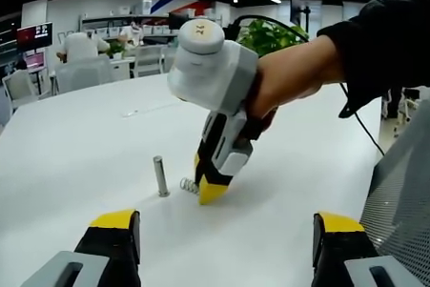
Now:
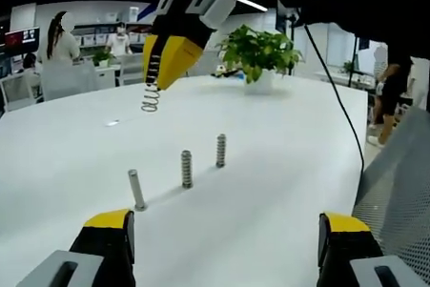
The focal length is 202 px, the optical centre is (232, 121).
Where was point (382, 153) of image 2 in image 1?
[394, 147]
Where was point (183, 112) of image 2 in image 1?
hidden
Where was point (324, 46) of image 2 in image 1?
hidden
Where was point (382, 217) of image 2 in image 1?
[394, 206]
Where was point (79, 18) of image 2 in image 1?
[92, 12]
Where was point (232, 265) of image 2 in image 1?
[248, 253]
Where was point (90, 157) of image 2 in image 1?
[107, 148]
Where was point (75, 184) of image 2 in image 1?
[93, 174]
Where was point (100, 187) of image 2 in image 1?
[118, 176]
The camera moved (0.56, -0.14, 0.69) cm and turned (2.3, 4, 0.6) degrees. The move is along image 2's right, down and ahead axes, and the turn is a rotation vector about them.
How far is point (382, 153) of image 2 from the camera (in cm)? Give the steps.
Same point in image 1: (394, 147)
Lens distortion: too large to triangulate
Depth ~ 30.0 cm
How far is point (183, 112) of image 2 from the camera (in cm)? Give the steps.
Same point in image 1: hidden, so can't triangulate
Depth ~ 64.2 cm
